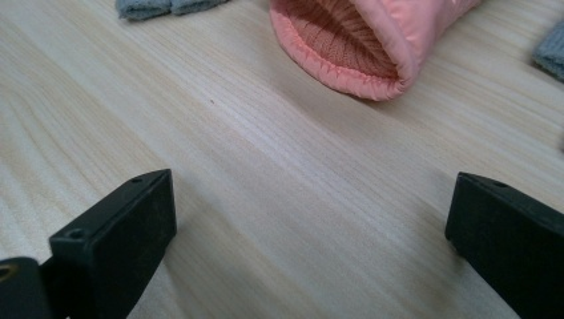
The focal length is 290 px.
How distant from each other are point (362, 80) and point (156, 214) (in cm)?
8.8

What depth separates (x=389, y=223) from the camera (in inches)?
3.92

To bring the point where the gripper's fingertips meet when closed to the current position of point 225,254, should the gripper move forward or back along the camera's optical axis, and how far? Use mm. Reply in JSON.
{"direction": "back", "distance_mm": 18}

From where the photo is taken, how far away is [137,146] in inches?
4.47

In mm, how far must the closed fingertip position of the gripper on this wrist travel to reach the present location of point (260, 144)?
21

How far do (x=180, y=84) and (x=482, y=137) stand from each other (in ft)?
0.423

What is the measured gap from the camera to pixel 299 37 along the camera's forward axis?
12.8 centimetres

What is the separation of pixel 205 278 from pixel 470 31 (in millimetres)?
165

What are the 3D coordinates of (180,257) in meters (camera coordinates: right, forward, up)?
(-0.033, 0.094, -0.032)

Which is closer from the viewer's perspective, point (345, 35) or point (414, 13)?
point (414, 13)

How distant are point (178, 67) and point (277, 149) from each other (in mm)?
63

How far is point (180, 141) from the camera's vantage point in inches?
4.52

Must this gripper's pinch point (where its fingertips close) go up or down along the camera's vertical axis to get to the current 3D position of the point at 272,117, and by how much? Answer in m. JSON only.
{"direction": "up", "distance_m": 0.024}

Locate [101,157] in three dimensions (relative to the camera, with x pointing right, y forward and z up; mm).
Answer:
(-70, 111, 1)

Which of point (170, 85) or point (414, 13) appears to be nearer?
point (414, 13)

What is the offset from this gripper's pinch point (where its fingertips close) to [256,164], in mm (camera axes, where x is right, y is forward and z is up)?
(-19, -2, 5)

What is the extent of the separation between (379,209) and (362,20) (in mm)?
66

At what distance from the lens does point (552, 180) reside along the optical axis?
0.107 metres

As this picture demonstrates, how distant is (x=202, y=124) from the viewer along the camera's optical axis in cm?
11.8

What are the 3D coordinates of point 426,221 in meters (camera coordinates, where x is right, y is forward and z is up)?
(0.050, 0.100, -0.022)

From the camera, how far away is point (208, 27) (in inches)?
5.74

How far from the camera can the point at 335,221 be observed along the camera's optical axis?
100 mm

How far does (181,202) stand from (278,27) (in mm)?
89

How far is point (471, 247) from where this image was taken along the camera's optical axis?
74 mm
